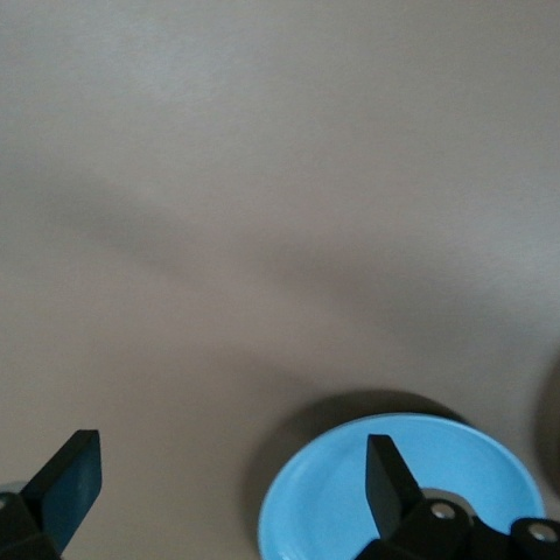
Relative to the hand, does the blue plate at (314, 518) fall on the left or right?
Right

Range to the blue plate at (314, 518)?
13.4 in

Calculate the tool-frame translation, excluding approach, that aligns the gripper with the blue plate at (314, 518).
1.9 in to the right; 5.1 in down

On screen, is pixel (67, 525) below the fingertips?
Yes

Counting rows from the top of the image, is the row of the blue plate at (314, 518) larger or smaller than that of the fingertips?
Larger

